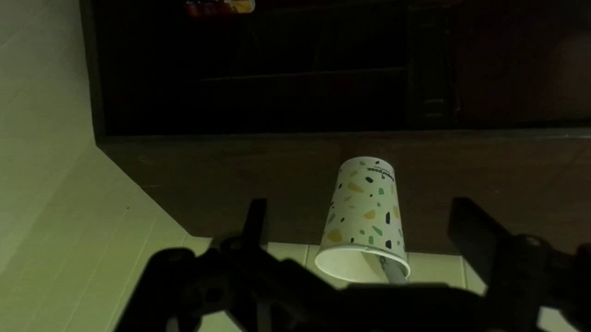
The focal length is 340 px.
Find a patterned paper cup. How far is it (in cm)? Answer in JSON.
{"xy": [362, 243], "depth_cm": 29.0}
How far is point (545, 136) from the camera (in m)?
0.296
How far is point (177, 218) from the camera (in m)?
0.574
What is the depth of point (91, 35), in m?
0.403
